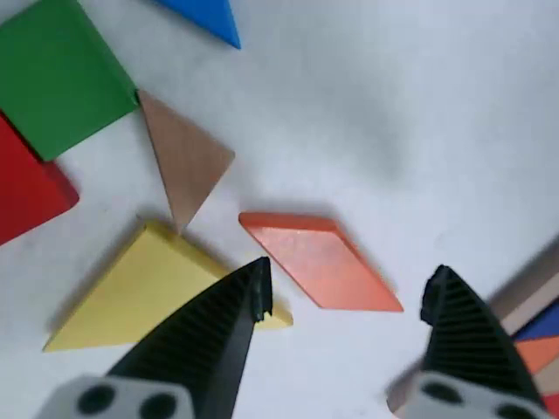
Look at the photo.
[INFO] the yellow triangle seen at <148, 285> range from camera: 14.9 cm
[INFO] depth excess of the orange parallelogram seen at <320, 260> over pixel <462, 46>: 2.7 cm
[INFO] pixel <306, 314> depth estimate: 17.4 cm
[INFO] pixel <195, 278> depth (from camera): 15.0 cm
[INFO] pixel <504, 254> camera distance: 18.1 cm
